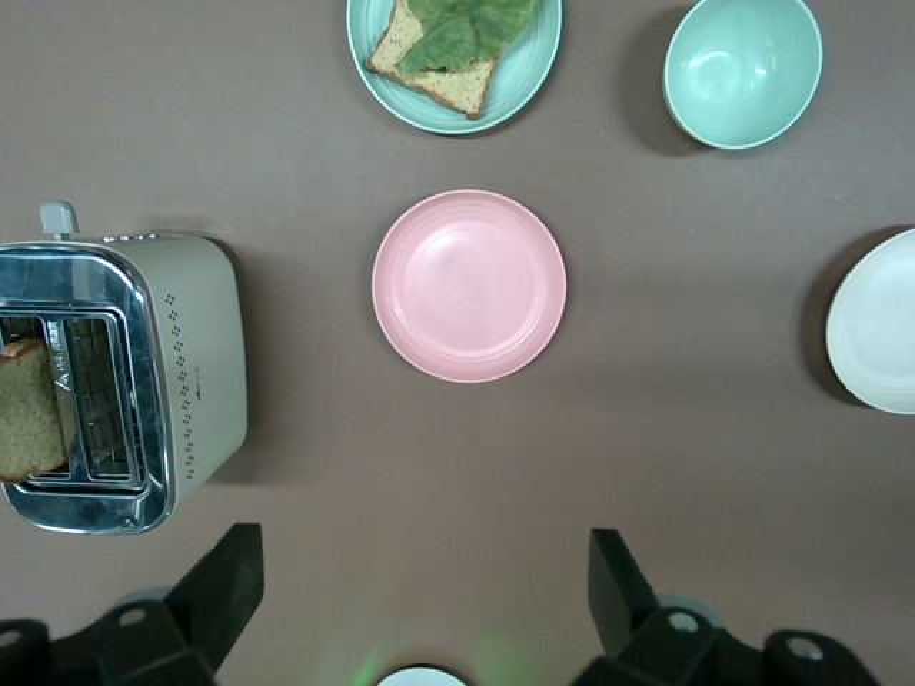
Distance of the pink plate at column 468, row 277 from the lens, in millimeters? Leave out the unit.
583

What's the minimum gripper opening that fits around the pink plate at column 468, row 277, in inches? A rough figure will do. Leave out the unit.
8

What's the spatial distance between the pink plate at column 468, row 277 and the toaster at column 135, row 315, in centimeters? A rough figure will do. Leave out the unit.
31

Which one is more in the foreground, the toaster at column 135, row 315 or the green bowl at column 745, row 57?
toaster

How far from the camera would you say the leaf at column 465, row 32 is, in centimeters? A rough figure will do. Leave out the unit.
50

